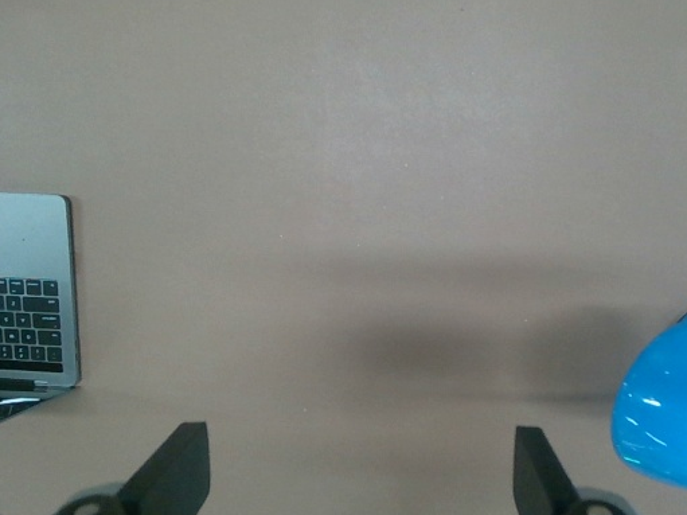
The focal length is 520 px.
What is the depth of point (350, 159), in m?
0.528
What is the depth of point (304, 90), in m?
0.521
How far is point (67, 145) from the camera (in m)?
0.541
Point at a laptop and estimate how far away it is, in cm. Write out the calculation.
Pixel: (23, 327)
Edge pixels: (24, 194), (24, 409)
Size in pixels = 409 − 194 = 215 px
Real size ≈ 23.1 cm
Distance from the camera = focal length × real size / size in pixels = 520 × 23.1 / 215 = 55.9 cm
